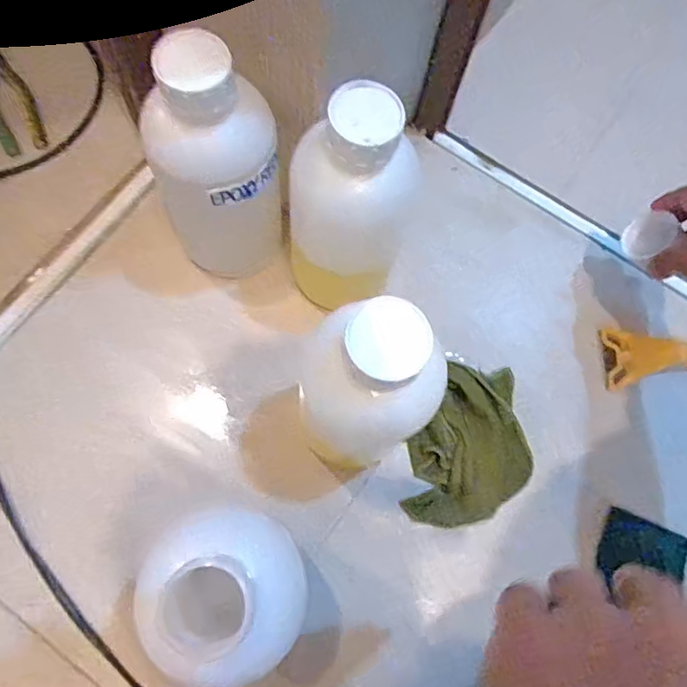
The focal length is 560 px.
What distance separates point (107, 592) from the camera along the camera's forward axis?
0.45 m

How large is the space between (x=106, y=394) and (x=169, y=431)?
65 mm

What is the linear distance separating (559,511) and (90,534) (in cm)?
39.9

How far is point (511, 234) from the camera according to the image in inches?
23.21

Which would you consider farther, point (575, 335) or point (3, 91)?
point (3, 91)

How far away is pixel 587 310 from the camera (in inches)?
21.90

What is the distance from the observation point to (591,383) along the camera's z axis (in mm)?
540

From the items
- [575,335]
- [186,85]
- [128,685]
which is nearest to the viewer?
[186,85]

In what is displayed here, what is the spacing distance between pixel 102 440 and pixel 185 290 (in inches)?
6.19

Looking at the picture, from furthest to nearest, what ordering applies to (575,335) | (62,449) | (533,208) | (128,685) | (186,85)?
(533,208) > (575,335) > (62,449) > (128,685) > (186,85)

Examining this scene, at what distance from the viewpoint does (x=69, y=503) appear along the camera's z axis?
0.47 metres

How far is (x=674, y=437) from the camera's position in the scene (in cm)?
52.7

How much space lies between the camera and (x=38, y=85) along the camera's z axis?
620 mm

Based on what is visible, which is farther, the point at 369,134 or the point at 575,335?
the point at 575,335

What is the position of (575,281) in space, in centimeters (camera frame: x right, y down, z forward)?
(23.3, -6.2, 56.5)

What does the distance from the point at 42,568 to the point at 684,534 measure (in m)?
0.54

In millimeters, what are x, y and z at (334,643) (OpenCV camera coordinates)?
(-7, 243, 457)

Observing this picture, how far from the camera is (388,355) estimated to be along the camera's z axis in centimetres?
30.0

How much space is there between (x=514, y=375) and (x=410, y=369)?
26.6 centimetres

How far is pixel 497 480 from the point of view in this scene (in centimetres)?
48.7

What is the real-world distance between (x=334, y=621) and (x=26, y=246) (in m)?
0.47

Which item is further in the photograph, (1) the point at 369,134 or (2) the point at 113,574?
(2) the point at 113,574

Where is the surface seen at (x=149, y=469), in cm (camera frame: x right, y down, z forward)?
(-16.7, 10.9, 48.6)
